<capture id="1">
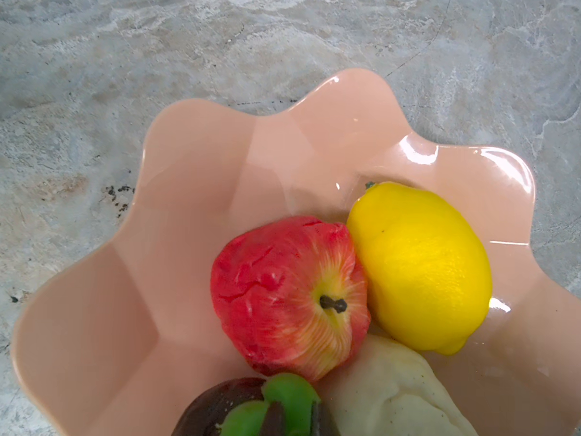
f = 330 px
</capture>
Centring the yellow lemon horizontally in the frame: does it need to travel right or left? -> left
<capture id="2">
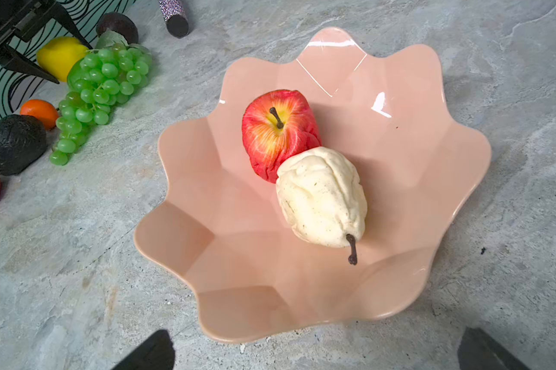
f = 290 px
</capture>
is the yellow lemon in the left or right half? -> left
